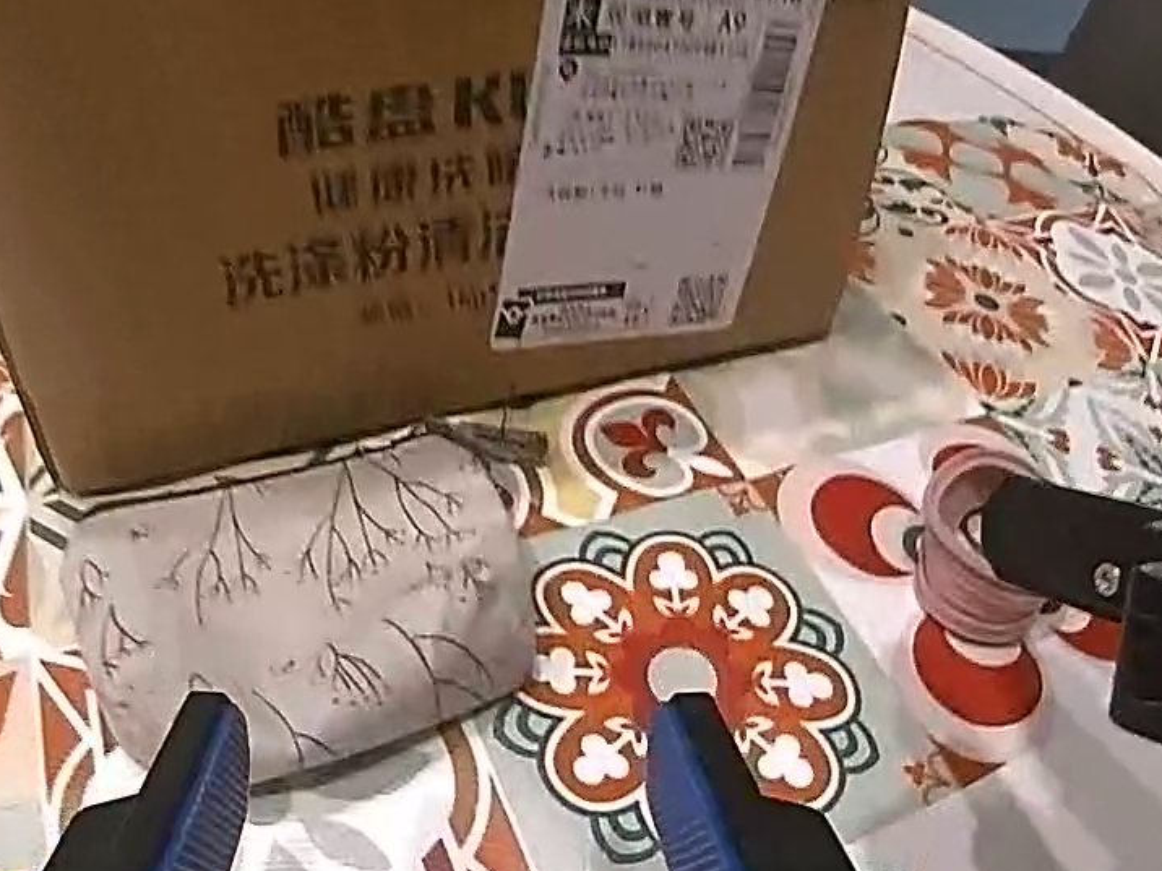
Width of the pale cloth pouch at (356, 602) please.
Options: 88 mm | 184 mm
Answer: 88 mm
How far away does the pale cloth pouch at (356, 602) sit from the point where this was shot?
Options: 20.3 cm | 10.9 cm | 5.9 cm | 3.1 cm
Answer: 20.3 cm
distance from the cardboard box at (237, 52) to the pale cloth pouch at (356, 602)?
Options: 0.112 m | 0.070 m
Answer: 0.112 m
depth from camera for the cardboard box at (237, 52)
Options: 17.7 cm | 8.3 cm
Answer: 17.7 cm
